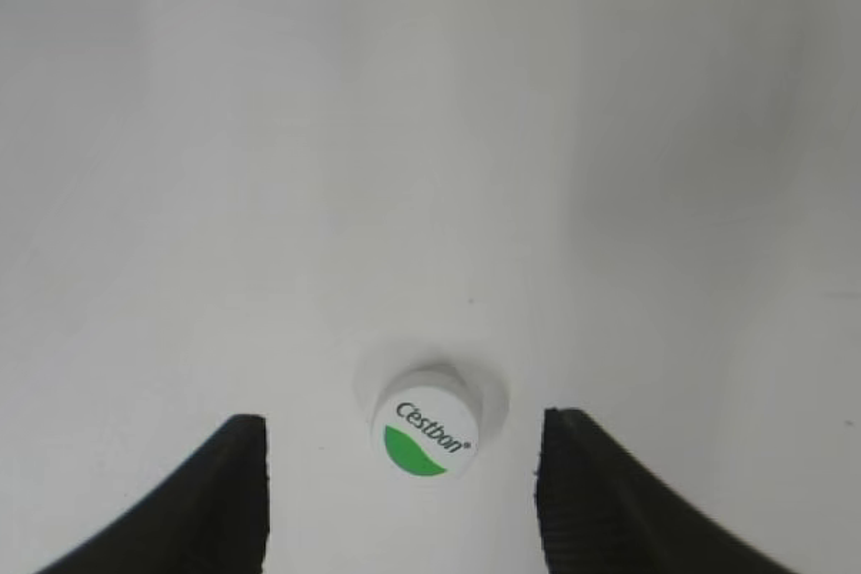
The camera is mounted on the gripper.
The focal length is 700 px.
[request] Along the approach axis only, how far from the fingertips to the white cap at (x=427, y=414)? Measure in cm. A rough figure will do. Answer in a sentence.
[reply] Along the gripper's pointing direction, the white cap at (x=427, y=414) lies ahead of the fingertips by 7 cm.
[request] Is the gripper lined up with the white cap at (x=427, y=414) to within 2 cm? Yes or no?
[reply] no
